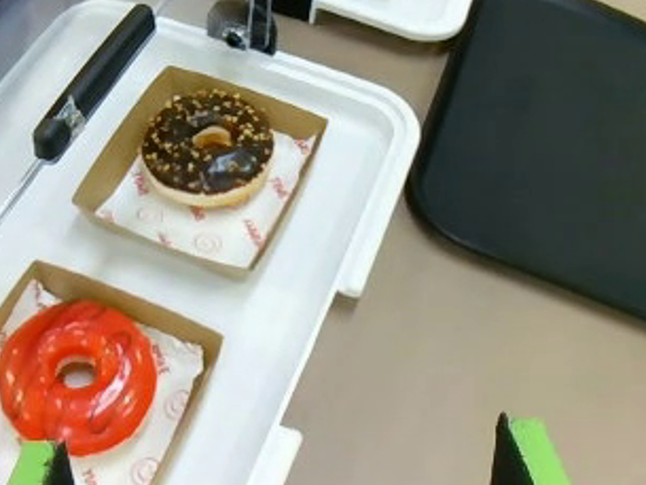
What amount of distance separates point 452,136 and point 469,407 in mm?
224

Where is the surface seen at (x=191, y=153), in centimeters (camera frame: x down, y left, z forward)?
(-6.2, 9.1, 53.0)

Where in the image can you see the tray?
(579, 136)

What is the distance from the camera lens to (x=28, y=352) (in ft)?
1.364

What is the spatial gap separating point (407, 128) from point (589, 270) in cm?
17.3

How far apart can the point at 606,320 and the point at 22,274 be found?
1.336 feet

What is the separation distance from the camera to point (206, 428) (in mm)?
447

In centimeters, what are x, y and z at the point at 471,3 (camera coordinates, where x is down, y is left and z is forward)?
(-22.4, -14.4, 69.5)

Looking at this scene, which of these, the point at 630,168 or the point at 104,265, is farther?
the point at 630,168

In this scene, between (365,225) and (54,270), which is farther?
(365,225)

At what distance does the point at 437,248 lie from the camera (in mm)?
543

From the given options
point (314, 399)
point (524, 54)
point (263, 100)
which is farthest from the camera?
point (524, 54)

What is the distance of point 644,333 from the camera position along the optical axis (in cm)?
52.5

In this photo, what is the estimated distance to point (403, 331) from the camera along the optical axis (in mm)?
506

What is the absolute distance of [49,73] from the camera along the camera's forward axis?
1.151ft

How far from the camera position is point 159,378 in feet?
1.484

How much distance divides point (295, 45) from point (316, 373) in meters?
0.295

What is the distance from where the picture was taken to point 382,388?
482 millimetres
